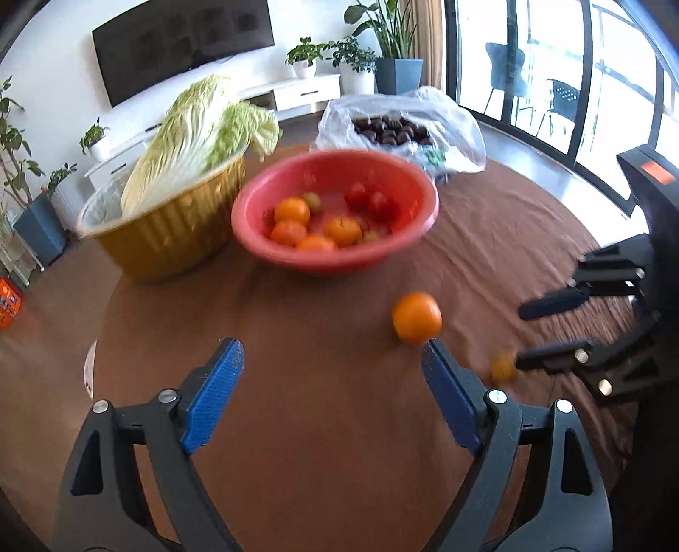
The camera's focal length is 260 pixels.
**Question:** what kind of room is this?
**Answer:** It looks like a living room with glass doors along one side.

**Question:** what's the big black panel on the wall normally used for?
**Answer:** It's a TV, used for watching shows and videos.

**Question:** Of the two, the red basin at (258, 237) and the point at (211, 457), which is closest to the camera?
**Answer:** the point at (211, 457)

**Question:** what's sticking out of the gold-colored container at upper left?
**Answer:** a napa cabbage

